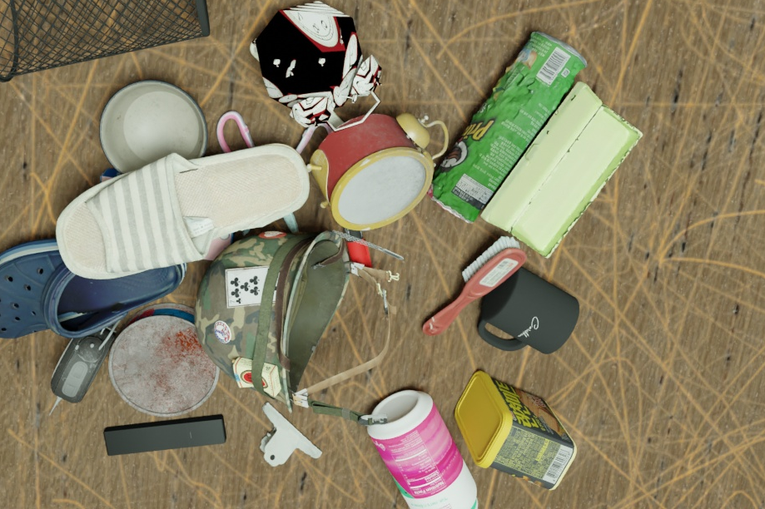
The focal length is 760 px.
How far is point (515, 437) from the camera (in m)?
0.888
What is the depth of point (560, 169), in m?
0.864
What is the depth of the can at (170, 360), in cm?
92.2
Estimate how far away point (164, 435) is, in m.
0.957
